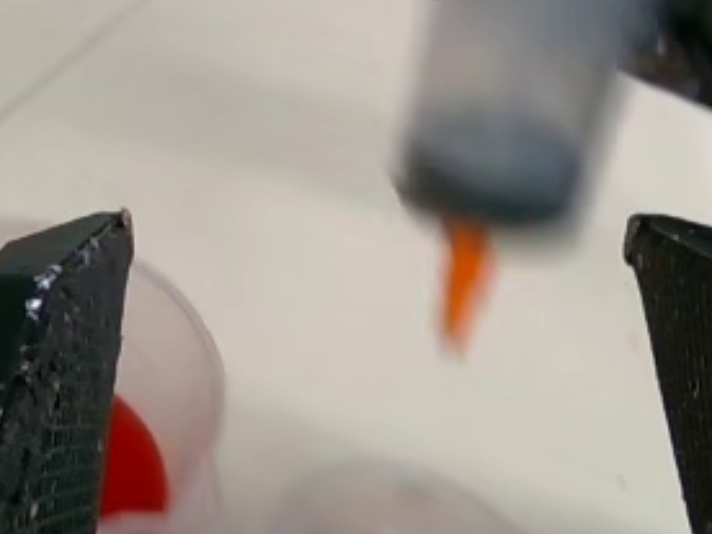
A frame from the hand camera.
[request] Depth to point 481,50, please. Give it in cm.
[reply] 17.9 cm
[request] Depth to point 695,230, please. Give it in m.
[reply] 0.097 m
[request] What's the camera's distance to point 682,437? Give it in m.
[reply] 0.096 m
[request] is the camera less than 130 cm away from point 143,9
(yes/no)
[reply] yes
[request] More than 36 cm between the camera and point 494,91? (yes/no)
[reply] no
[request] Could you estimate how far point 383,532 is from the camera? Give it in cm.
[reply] 28.1 cm
